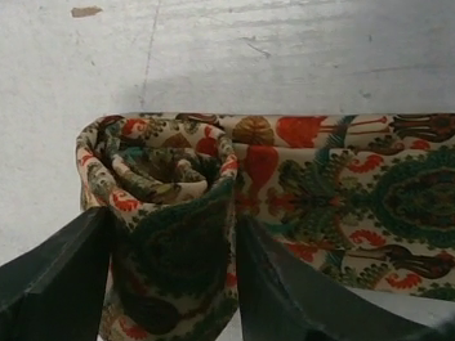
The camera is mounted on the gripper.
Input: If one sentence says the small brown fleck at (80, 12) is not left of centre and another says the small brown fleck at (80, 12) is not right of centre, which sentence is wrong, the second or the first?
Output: The first
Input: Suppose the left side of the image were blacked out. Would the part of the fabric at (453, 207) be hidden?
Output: No
